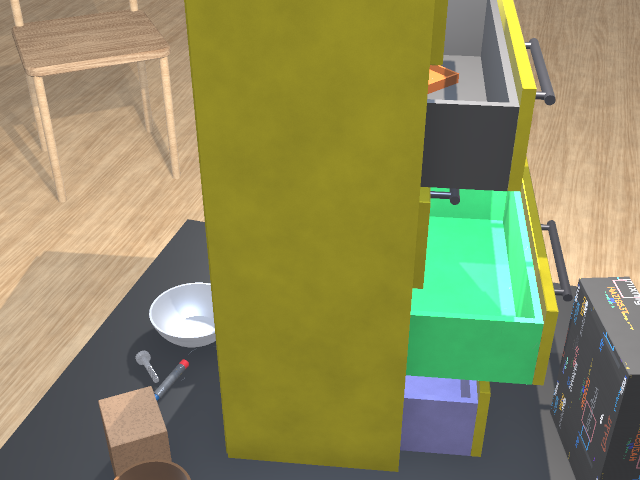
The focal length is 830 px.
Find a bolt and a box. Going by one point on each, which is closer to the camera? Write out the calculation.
Bolt: at (144, 361), depth ≈ 112.0 cm
Box: at (134, 429), depth ≈ 90.3 cm
Depths: 90.3 < 112.0
Closer to the camera: box
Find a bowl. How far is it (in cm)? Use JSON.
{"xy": [185, 315], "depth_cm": 121.0}
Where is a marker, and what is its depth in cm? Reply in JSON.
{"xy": [171, 379], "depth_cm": 109.5}
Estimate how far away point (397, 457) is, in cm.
96.7
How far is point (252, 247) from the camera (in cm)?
82.1
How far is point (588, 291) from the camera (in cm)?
91.9
